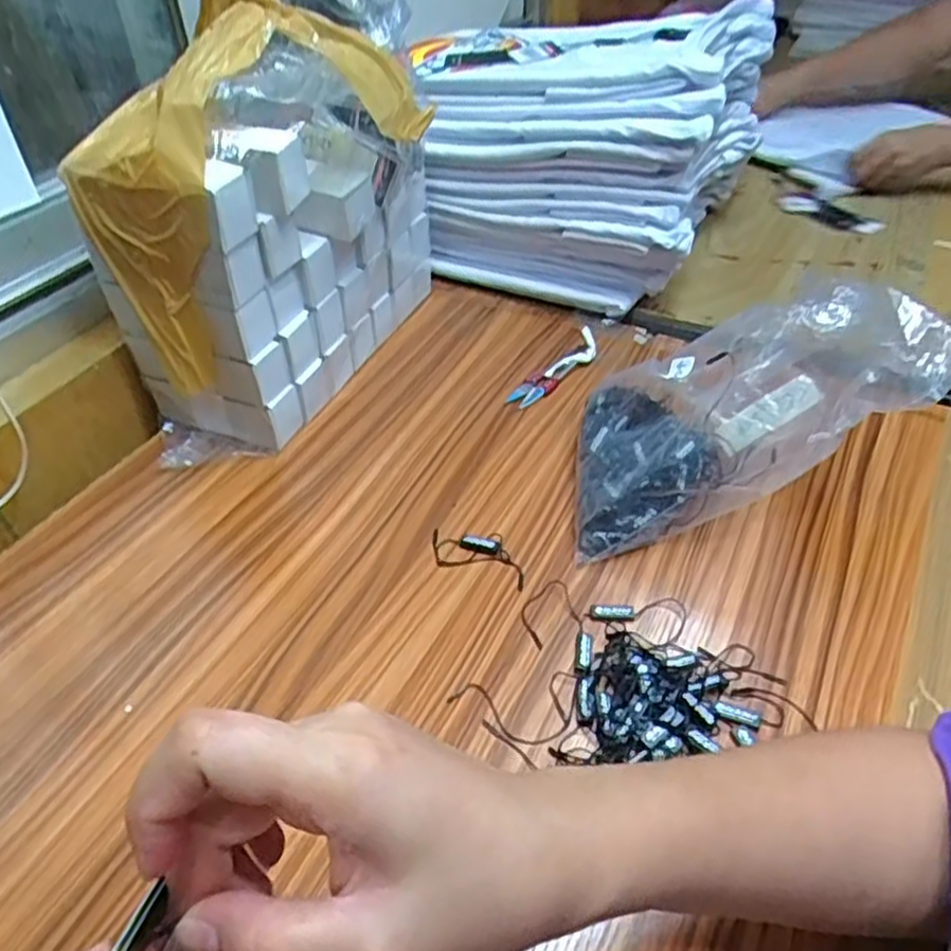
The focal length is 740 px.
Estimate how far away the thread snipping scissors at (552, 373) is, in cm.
66.8
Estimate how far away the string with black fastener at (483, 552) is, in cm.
51.5
